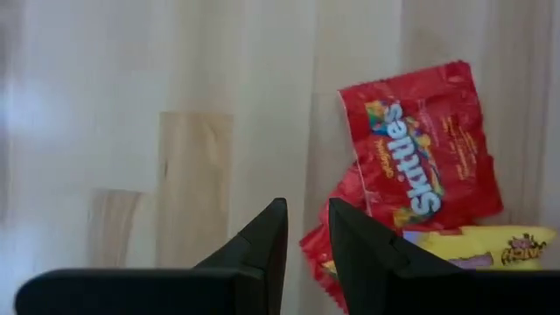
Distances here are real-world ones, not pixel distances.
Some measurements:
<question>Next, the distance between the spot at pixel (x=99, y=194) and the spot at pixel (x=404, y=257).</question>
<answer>~6.8 inches</answer>
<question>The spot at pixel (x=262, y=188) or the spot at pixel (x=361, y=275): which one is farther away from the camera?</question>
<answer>the spot at pixel (x=262, y=188)</answer>
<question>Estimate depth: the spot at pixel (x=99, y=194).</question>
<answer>~6.7 inches</answer>
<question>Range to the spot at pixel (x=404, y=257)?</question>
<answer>~2.4 inches</answer>
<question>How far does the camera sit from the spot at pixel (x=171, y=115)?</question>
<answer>~6.4 inches</answer>
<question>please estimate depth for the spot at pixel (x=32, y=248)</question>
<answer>~6.8 inches</answer>
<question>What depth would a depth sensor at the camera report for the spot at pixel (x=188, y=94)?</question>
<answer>~6.4 inches</answer>
